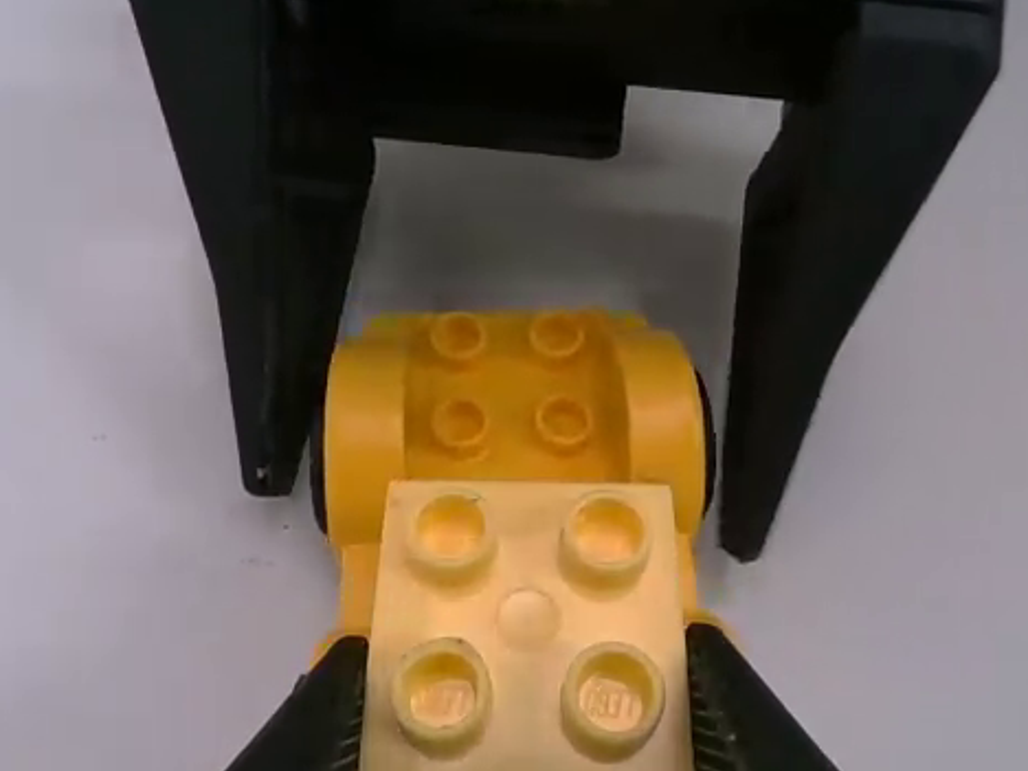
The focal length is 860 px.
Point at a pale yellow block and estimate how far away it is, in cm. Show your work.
Location: (526, 736)
Endpoints: (367, 685), (686, 685)
Apparent span = 686 - 367 = 319 px
Actual span ~ 3.1 cm
Depth = focal length * actual span / apparent span = 860 * 3.1 / 319 = 8.4 cm
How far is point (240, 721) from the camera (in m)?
0.13
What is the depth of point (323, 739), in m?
0.07
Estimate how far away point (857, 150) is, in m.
0.11
